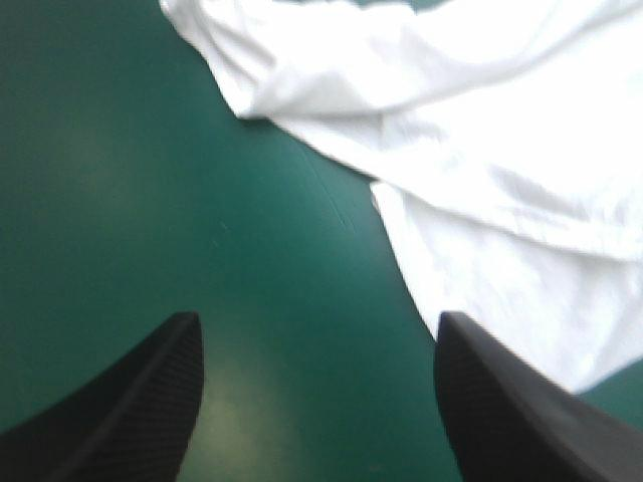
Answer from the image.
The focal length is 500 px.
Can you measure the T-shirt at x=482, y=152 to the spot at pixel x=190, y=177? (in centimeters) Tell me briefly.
The distance from the T-shirt at x=482, y=152 to the spot at pixel x=190, y=177 is 20 cm.
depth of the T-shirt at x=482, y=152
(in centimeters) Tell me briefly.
From where the picture was taken, the T-shirt at x=482, y=152 is about 32 cm away.
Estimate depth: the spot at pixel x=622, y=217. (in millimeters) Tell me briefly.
The spot at pixel x=622, y=217 is at a depth of 295 mm.
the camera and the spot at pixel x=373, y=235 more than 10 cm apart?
yes
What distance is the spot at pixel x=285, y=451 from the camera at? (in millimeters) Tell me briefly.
The depth of the spot at pixel x=285, y=451 is 312 mm.
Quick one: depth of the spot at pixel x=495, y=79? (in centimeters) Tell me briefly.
In camera coordinates, the spot at pixel x=495, y=79 has a depth of 32 cm.
